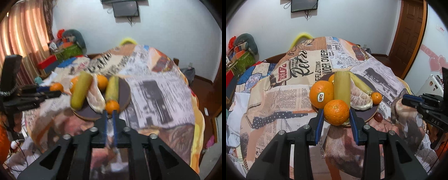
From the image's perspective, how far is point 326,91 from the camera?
0.578ft

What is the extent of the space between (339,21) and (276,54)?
4.030 feet

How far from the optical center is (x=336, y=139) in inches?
6.14

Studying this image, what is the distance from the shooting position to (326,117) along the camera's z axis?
10.5cm

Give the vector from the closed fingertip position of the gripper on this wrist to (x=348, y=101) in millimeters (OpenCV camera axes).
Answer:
(23, -9, 42)

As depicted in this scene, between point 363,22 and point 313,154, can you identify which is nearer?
point 313,154

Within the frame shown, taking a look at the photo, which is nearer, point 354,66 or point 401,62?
point 354,66

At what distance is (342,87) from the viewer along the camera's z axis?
16.9cm

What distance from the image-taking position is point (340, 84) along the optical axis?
0.17 metres

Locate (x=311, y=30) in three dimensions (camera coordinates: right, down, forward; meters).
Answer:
(-0.414, -0.954, 1.089)

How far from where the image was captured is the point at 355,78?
0.813ft

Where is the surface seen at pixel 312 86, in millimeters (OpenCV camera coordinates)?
(-54, -7, 184)

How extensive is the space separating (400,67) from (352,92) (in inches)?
84.05

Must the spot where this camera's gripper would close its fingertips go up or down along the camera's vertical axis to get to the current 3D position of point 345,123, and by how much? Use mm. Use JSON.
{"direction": "down", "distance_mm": 36}

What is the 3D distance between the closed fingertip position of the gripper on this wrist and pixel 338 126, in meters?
0.07

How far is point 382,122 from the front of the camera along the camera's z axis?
188 millimetres

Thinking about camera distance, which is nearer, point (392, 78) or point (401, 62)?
point (392, 78)

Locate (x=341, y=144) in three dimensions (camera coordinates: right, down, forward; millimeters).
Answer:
(9, 113, 148)

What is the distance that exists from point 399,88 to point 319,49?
1.631ft

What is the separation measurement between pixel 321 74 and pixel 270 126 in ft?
0.82

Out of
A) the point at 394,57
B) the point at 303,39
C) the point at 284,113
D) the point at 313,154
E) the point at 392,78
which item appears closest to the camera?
the point at 313,154

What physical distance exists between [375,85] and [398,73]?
1950 mm

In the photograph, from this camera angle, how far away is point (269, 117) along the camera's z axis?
16.1cm

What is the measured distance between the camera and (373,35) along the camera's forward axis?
147.9cm

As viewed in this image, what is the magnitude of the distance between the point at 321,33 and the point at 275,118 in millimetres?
1445

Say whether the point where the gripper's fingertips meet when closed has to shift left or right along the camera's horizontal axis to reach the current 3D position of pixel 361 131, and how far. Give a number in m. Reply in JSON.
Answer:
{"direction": "right", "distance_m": 0.023}

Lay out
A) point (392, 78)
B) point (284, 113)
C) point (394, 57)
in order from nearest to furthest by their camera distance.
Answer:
point (284, 113) < point (392, 78) < point (394, 57)
